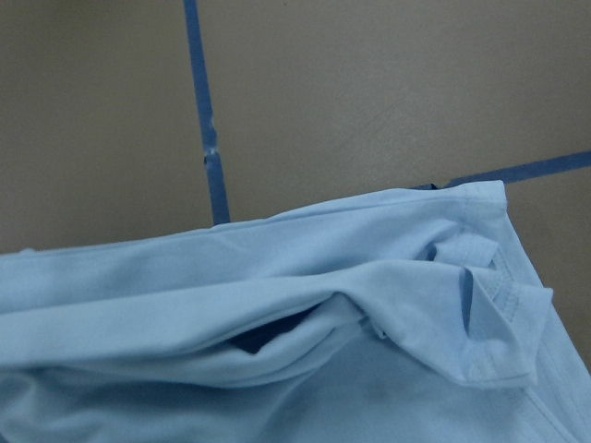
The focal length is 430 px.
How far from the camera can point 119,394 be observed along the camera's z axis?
20.0 centimetres

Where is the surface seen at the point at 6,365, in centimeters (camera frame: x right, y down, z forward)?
(-13.3, 6.6, 19.4)

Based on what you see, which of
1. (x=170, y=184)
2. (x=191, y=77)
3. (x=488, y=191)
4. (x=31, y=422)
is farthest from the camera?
(x=191, y=77)

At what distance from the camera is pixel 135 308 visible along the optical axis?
0.21m

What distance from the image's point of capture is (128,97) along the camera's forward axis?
302mm

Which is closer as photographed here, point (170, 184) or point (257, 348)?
point (257, 348)

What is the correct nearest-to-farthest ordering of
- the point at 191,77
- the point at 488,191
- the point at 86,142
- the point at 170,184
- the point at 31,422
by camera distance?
the point at 31,422
the point at 488,191
the point at 170,184
the point at 86,142
the point at 191,77

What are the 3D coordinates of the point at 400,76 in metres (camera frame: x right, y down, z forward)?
(0.071, -0.098, 0.291)

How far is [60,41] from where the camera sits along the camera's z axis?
33.4cm

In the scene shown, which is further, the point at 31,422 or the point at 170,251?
the point at 170,251

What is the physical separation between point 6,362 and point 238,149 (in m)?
0.17

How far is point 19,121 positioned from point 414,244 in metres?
0.28

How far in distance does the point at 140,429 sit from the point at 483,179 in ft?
0.73

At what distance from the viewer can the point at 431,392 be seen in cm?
20.0

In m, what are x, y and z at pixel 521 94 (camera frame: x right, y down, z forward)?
(0.145, -0.081, 0.276)

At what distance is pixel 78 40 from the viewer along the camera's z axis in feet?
1.09

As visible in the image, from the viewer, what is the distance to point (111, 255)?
24.1 cm

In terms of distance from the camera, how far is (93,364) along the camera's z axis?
19.3 centimetres

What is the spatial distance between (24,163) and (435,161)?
265 millimetres

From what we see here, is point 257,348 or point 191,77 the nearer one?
point 257,348

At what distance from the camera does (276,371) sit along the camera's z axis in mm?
203

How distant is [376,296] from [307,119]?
0.13m

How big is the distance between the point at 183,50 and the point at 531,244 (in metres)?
0.27
